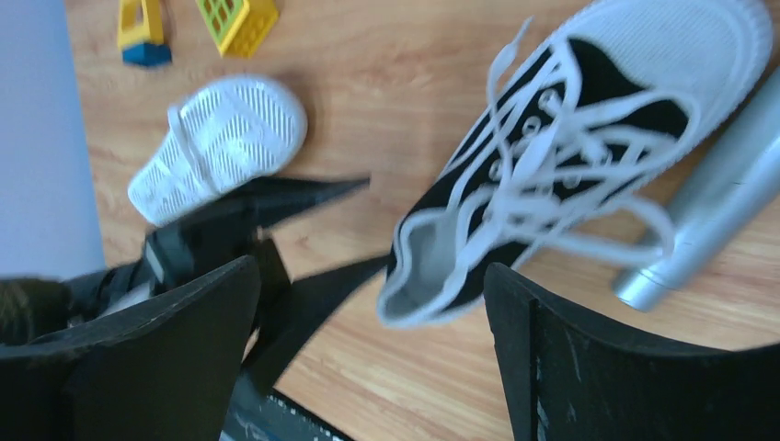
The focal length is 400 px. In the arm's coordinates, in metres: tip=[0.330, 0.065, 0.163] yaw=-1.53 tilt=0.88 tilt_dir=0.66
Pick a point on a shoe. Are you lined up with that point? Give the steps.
Shoe: pixel (234, 138)
Spot straight below the gripper: (459, 228)
Error right in the image ≈ -0.240 m
Error up in the image ≈ 0.050 m
Image right, in the arm's axes = (cos(yaw), sin(yaw)) = (cos(-1.53), sin(-1.53)) = (0.041, -0.999)
Image up, in the arm's axes = (-sin(yaw), cos(yaw)) = (0.999, 0.041)
Move = error right × image right + error up × image up = -0.240 × (0.041, -0.999) + 0.050 × (0.999, 0.041) = (0.040, 0.242) m
Target = tip + move = (0.330, 0.065) + (0.040, 0.242) = (0.370, 0.307) m
Length of the move = √(0.040² + 0.242²) = 0.245 m
Lined up (within 0.02 m)? 0.245 ≥ 0.02, so no
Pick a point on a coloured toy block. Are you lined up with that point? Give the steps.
Coloured toy block: pixel (239, 18)
Spot straight below the gripper: (459, 228)
Error right in the image ≈ -0.242 m
Error up in the image ≈ 0.156 m
Image right, in the arm's axes = (cos(yaw), sin(yaw)) = (cos(-1.53), sin(-1.53)) = (0.041, -0.999)
Image up, in the arm's axes = (-sin(yaw), cos(yaw)) = (0.999, 0.041)
Move = error right × image right + error up × image up = -0.242 × (0.041, -0.999) + 0.156 × (0.999, 0.041) = (0.146, 0.248) m
Target = tip + move = (0.330, 0.065) + (0.146, 0.248) = (0.476, 0.313) m
Length of the move = √(0.146² + 0.248²) = 0.288 m
Lined up (within 0.02 m)? 0.288 ≥ 0.02, so no
